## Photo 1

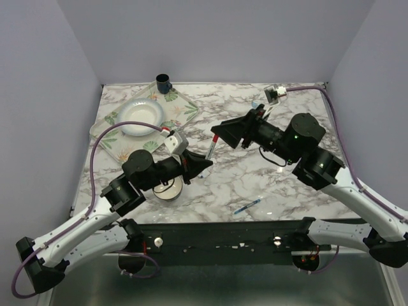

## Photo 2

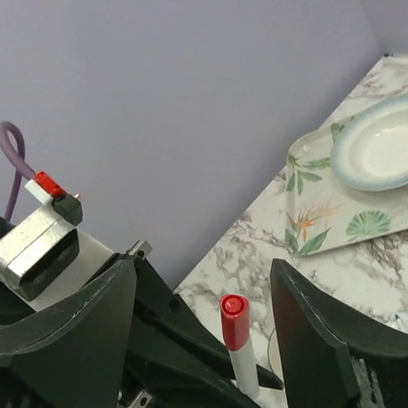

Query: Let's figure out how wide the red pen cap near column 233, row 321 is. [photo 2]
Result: roughly 1.1 cm
